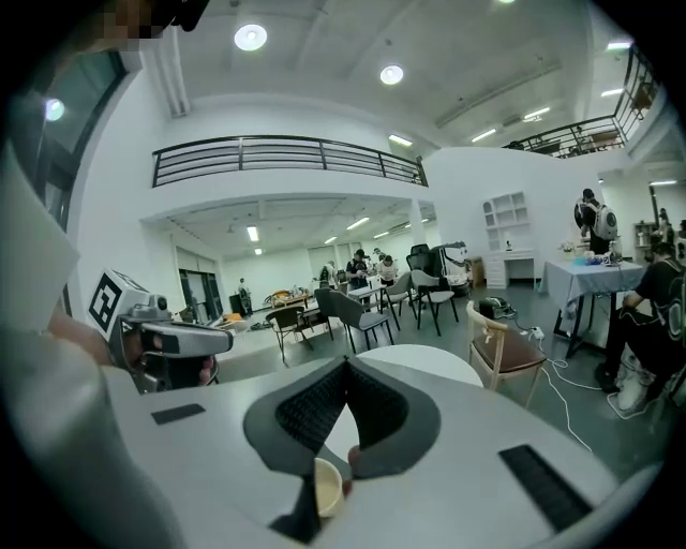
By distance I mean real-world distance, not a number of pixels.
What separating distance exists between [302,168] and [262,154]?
2.858 ft

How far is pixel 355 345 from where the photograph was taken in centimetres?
210.8

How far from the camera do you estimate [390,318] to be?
280.8 cm

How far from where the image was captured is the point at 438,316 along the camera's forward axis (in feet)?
7.845

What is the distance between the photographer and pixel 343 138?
3.384 meters

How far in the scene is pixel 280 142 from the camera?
2576 mm

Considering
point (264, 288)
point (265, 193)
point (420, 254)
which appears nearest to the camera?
point (265, 193)

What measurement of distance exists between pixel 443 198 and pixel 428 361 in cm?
490.7

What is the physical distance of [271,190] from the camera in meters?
2.354

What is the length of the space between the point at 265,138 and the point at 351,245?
5.002 m

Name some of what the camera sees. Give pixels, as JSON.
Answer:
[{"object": "small pale disc", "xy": [325, 487]}]

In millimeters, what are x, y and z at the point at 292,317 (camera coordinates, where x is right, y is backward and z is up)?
(-686, -2047, -529)

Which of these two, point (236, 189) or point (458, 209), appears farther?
point (458, 209)

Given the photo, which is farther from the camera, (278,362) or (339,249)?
(339,249)

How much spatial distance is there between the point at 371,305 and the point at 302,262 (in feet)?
14.078

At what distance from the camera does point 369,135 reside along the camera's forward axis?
149.81 inches

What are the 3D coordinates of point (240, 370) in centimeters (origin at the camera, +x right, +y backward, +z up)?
(-143.2, -184.2, -128.2)

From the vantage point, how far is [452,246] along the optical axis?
2.974 m
